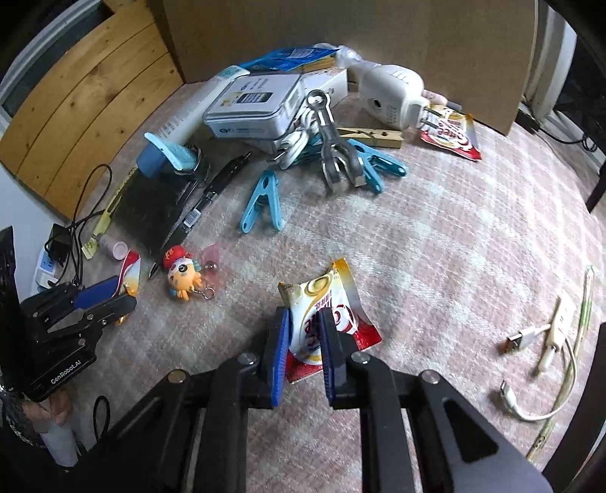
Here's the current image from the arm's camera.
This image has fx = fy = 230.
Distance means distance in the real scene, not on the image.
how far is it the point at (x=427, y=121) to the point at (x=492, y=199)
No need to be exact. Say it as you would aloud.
ninety-three millimetres
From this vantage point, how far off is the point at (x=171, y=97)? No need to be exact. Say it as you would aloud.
three hundred forty-nine millimetres
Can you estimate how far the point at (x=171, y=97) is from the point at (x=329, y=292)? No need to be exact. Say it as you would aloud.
five hundred two millimetres
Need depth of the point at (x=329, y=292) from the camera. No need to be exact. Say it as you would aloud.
one hundred thirty-four millimetres
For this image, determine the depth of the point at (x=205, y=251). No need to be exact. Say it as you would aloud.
one hundred seventy-seven millimetres
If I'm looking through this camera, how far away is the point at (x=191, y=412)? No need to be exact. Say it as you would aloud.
fifty-six millimetres
